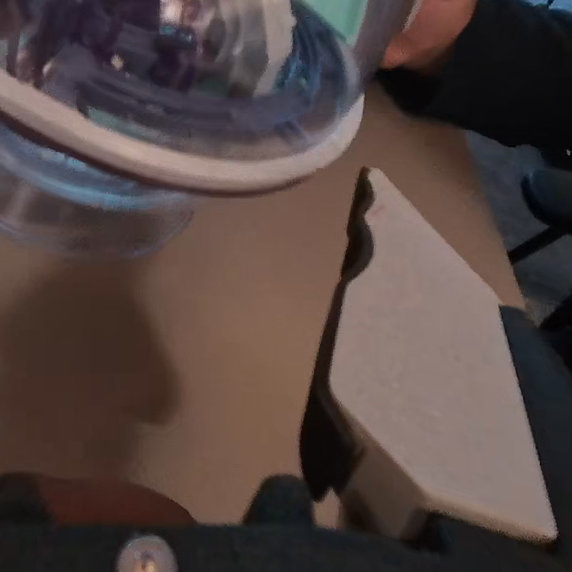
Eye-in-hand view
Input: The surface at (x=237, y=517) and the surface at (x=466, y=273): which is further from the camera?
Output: The surface at (x=237, y=517).
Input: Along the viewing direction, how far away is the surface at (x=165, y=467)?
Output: Approx. 17.2 centimeters.
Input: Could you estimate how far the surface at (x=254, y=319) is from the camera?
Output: Approx. 22.0 centimeters.
